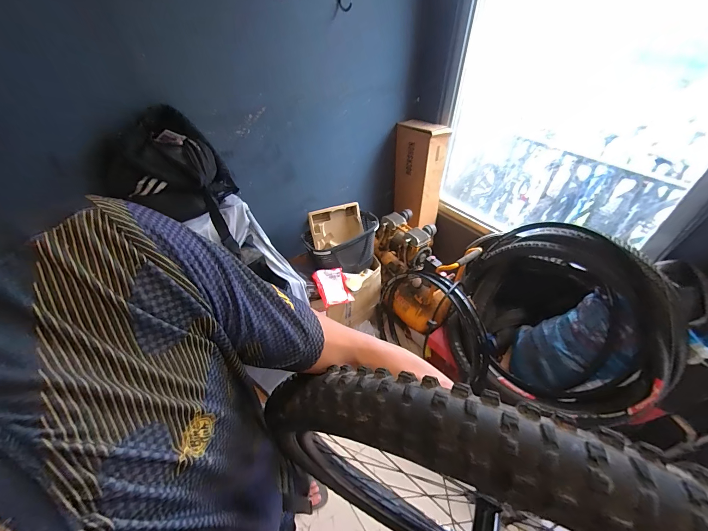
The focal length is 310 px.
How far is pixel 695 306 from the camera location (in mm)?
969

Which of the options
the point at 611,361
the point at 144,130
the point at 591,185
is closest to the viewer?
the point at 144,130

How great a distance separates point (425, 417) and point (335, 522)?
1.251 metres

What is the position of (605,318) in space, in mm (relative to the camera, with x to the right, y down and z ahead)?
(840, 176, 1023)

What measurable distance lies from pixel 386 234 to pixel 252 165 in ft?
2.394

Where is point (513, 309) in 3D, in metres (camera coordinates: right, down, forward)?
(0.756, 0.207, 1.448)

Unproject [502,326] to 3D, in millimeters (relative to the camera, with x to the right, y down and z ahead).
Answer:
(708, 289, 1455)

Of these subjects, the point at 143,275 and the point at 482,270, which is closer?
the point at 143,275

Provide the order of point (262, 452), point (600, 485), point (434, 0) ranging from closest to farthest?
point (600, 485) → point (262, 452) → point (434, 0)

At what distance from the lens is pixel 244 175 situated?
1216 millimetres

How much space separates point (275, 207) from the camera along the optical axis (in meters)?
1.364

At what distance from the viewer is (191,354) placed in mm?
215

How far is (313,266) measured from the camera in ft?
4.300

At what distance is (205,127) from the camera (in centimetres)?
103.2

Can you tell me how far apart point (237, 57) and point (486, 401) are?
3.576 ft

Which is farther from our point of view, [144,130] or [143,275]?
[144,130]

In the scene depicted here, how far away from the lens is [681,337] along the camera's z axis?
86.1cm

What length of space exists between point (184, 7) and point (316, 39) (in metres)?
0.576

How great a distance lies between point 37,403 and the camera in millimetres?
147

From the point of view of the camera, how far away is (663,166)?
1.723m

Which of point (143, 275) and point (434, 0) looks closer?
point (143, 275)

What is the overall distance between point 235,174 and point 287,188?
0.753 feet

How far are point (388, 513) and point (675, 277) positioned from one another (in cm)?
116.3
